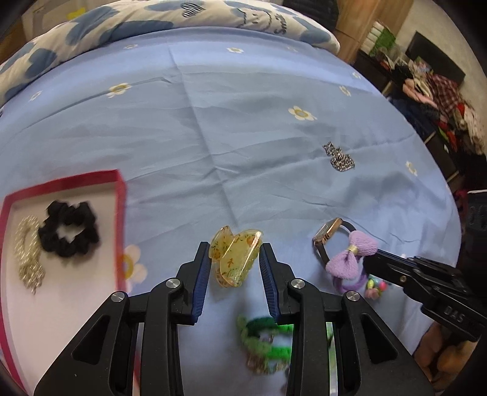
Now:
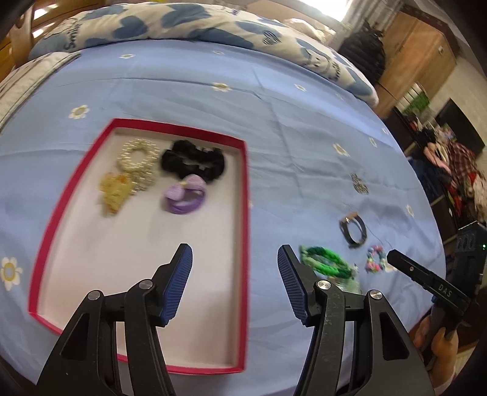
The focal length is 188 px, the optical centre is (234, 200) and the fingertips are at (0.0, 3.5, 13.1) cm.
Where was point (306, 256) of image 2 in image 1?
[247, 335]
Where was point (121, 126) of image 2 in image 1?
[14, 201]
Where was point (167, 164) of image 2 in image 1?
[45, 245]
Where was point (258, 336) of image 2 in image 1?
out of view
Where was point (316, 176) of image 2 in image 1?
[262, 173]
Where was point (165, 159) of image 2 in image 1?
[41, 239]
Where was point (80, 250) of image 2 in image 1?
out of view
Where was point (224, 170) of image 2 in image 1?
[97, 229]
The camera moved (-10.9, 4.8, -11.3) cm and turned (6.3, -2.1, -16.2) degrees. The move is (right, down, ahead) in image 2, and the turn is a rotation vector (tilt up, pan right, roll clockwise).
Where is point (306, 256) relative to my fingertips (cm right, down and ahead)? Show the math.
In image 1: (247, 335)
Lens distortion: too large to triangulate
Depth ≈ 22.1 cm
Right of the camera ≈ 9.3 cm
Down from the camera ≈ 7.2 cm
Offset = (right, down, depth) − fingertips = (9.3, 7.2, 22.1) − (0.0, 3.5, 13.1) = (9.3, 3.7, 9.0) cm
Is that point where the fingertips would close? no
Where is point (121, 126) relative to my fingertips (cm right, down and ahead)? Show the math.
In image 1: (14, 201)
Lens distortion: too large to triangulate
Depth ≈ 24.0 cm
Right of the camera ≈ -17.9 cm
Down from the camera ≈ -11.7 cm
Offset = (right, down, depth) − fingertips = (-17.9, -11.7, 24.0) − (0.0, 3.5, 13.1) = (-17.9, -15.2, 10.9) cm
Is that point where the fingertips would close? no
